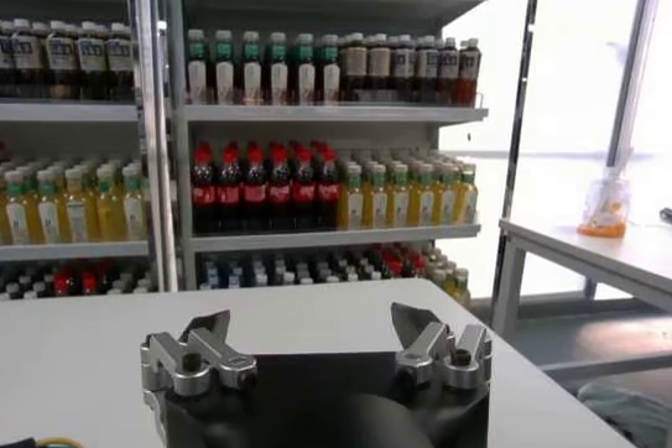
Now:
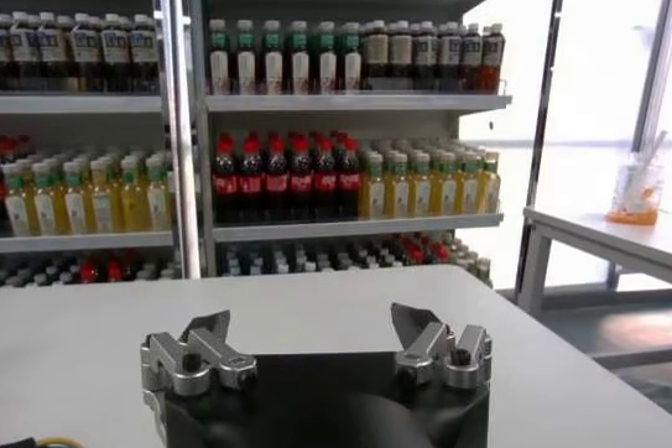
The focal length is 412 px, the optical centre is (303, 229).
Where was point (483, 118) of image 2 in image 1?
[461, 129]
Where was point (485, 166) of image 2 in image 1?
[463, 177]
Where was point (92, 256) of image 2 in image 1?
[67, 266]
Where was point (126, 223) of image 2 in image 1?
[102, 232]
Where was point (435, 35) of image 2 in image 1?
[412, 48]
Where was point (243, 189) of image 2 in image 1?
[221, 199]
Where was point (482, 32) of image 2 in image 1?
[459, 46]
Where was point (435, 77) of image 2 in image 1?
[412, 89]
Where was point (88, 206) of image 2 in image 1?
[62, 215]
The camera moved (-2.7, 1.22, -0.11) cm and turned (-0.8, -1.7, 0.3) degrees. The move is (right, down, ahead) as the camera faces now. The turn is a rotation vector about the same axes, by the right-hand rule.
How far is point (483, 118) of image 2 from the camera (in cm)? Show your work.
Match in image 1: (461, 129)
Lens distortion: small
Corrected for the turn = (461, 129) rotated by (0.8, 1.7, -0.3) degrees = (475, 121)
Shift in x = 475 - 483 = -8 px, too small to triangulate
Estimated depth ≈ 159.7 cm
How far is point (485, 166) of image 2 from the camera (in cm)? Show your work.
Match in image 1: (463, 177)
Lens distortion: small
Corrected for the turn = (463, 177) rotated by (0.8, 1.7, -0.3) degrees = (477, 170)
Shift in x = 477 - 485 = -8 px, too small to triangulate
Estimated depth ≈ 123.1 cm
